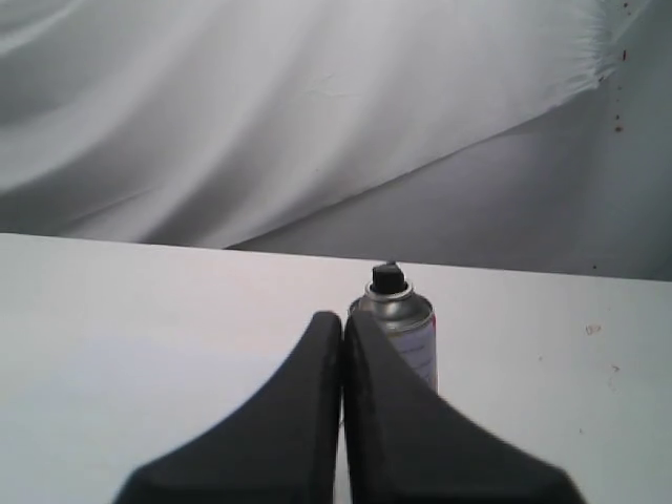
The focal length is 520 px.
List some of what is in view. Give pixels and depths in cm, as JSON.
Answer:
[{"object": "spray can", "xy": [410, 334], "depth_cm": 32.8}]

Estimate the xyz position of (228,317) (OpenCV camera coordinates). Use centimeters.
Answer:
(-12.8, 10.2, 62.3)

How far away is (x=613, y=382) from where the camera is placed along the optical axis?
0.47m

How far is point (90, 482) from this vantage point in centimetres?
39.4

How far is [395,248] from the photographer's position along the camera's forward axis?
1.02 metres

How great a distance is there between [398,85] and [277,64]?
21.7cm

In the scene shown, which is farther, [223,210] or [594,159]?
[223,210]

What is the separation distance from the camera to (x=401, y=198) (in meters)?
0.99

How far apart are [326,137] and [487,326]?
0.51 meters

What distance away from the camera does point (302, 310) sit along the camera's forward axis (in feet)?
2.06

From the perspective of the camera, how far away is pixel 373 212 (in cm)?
100.9

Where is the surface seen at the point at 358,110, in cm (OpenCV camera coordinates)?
(4.2, -21.6, 91.8)

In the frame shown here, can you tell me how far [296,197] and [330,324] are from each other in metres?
0.91

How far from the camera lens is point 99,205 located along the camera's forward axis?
1143 millimetres

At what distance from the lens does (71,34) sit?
1010 mm

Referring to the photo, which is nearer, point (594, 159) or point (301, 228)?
point (594, 159)

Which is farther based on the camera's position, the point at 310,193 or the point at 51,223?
the point at 51,223

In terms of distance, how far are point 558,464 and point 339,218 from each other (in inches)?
27.28
